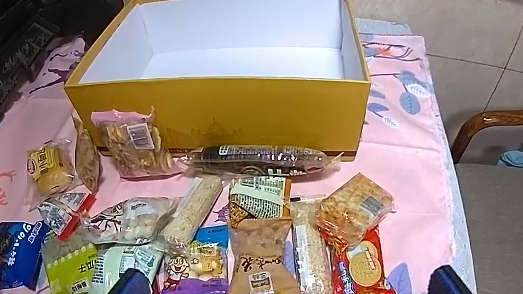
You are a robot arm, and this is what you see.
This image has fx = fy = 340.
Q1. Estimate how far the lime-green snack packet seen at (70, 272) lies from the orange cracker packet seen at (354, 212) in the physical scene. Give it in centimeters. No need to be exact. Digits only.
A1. 30

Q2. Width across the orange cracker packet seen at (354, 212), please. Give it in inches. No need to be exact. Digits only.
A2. 2

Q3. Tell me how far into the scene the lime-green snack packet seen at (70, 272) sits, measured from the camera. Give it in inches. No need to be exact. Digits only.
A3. 11

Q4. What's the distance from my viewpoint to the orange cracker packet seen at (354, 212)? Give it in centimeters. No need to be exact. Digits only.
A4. 29

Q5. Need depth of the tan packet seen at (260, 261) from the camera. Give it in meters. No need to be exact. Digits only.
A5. 0.29

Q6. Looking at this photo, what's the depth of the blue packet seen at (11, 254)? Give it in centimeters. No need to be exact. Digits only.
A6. 28

